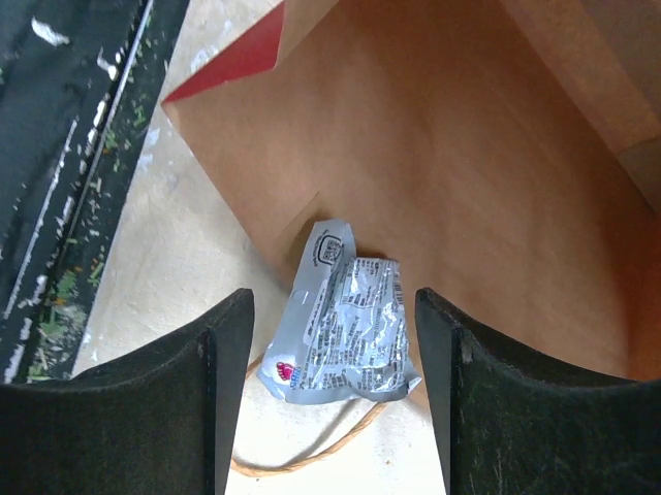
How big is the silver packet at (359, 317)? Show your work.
True size ~ 7.4 cm
Edges: (328, 403), (382, 258)
Apparent size = sqrt((382 - 328)**2 + (403 - 258)**2) = 155 px
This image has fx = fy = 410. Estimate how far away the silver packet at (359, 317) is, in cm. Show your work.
Depth = focal length * true size / apparent size = 410 * 7.4 / 155 = 19.6 cm
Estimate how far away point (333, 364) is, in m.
0.19
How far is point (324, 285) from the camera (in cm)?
19.0
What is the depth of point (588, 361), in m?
0.30
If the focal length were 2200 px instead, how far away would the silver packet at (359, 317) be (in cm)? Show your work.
Depth = focal length * true size / apparent size = 2200 * 7.4 / 155 = 105.0 cm
